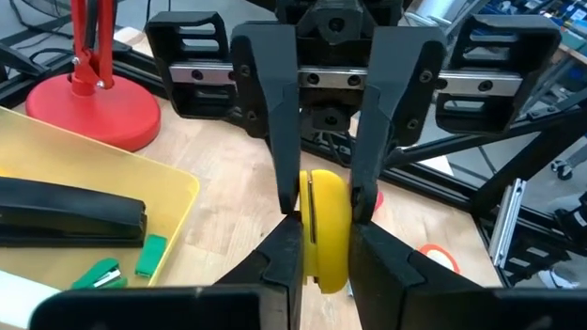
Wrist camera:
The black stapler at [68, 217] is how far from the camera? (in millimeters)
255mm
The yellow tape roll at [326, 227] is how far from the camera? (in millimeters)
100mm
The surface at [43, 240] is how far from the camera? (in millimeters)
265mm
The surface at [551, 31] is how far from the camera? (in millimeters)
124mm
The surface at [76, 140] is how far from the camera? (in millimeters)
295mm
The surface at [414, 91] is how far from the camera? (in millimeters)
146mm
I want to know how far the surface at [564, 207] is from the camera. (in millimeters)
647mm
